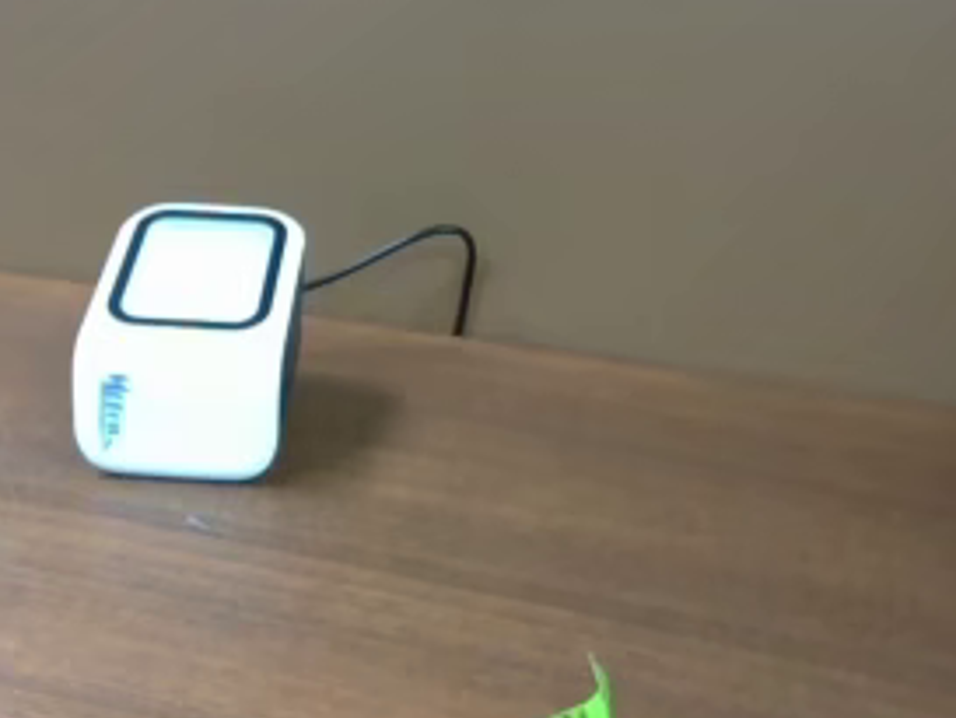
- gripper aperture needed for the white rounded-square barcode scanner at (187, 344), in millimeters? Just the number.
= 93
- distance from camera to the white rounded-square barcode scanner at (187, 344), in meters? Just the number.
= 0.482
